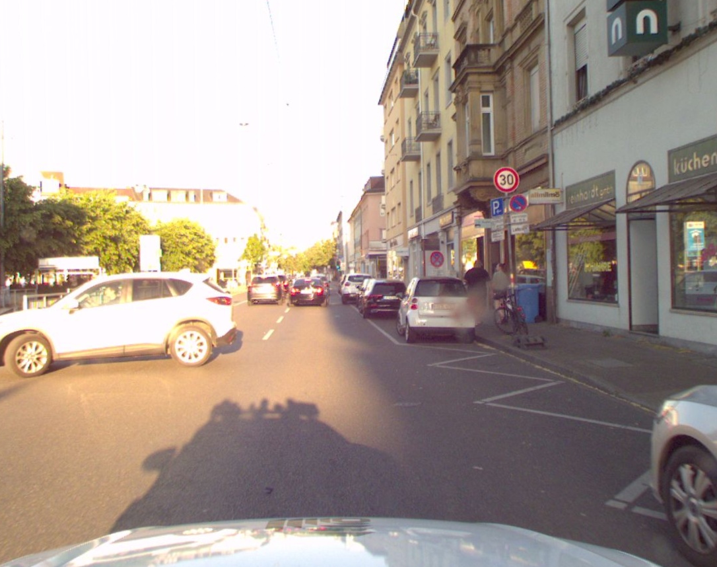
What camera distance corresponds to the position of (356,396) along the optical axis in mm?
8426

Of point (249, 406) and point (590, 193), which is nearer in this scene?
point (249, 406)

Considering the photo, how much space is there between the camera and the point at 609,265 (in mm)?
14568

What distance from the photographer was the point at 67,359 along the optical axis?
1038cm

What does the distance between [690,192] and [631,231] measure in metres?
3.75

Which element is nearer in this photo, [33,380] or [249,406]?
[249,406]

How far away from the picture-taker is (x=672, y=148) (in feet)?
39.3

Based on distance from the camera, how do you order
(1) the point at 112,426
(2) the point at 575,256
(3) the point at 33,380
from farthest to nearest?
(2) the point at 575,256 → (3) the point at 33,380 → (1) the point at 112,426

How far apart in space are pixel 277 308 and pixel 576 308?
17.6 metres

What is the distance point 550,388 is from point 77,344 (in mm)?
7492

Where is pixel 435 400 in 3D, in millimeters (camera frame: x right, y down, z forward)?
(924, 1439, 8151)

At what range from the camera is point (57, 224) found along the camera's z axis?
133 ft

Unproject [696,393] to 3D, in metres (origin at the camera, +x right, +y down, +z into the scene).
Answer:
(1.92, 0.62, 3.86)

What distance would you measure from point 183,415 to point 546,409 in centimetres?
421

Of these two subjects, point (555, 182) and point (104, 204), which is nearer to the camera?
point (555, 182)

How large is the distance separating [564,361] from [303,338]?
7.33 meters

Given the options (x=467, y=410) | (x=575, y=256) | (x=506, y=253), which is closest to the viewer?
(x=467, y=410)

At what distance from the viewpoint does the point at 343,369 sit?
10.9m

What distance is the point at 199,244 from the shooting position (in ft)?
200

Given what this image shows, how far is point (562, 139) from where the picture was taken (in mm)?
16961

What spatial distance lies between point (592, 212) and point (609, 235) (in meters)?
2.51

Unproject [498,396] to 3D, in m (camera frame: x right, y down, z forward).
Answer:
(1.75, 1.43, 8.39)

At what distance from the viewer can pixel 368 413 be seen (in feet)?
24.0
